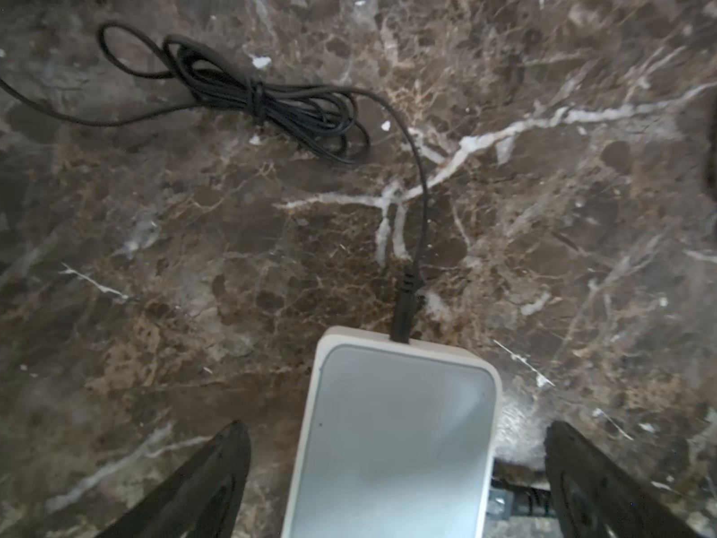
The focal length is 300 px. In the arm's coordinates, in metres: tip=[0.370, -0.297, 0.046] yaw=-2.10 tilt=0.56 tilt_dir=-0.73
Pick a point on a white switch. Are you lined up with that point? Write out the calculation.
White switch: pixel (391, 443)
Where the gripper would land: (390, 426)
Gap right in the image ≈ 0.001 m
Gap up in the image ≈ -0.005 m
Image right, in the arm's axes = (cos(yaw), sin(yaw)) = (cos(-2.10), sin(-2.10)) = (-0.505, -0.863)
Image up, in the arm's axes = (-sin(yaw), cos(yaw)) = (0.863, -0.505)
Move = gap right × image right + gap up × image up = 0.001 × (-0.505, -0.863) + (-0.005) × (0.863, -0.505) = (-0.005, 0.002) m
New position = tip + move = (0.370, -0.297) + (-0.005, 0.002) = (0.365, -0.295) m
Distance to move = √((-0.005)² + 0.002²) = 0.005 m
Lined up (within 0.02 m)? 0.005 < 0.02, so yes
